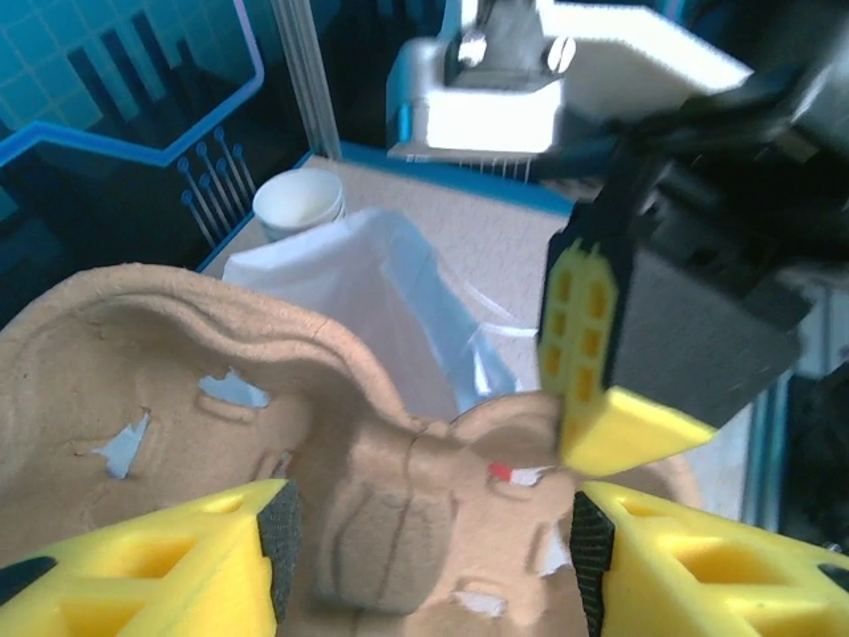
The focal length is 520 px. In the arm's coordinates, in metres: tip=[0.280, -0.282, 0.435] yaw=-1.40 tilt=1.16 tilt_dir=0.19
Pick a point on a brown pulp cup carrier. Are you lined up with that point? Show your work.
Brown pulp cup carrier: at (411, 523)
Spot straight below the gripper: (444, 596)
Offset right in the picture ≈ -0.009 m
Offset up in the picture ≈ 0.015 m
Picture right, in the arm's axes = (cos(yaw), sin(yaw)) = (cos(-1.40), sin(-1.40)) = (0.170, -0.985)
Picture up, in the arm's axes = (-sin(yaw), cos(yaw)) = (0.985, 0.170)
Move = offset right × picture right + offset up × picture up = -0.009 × (0.170, -0.985) + 0.015 × (0.985, 0.170) = (0.013, 0.011) m
Goal = tip + move = (0.280, -0.282) + (0.013, 0.011) = (0.293, -0.271) m
Distance to move = √(0.013² + 0.011²) = 0.017 m
Lined up (within 0.02 m)? 0.017 < 0.02, so yes
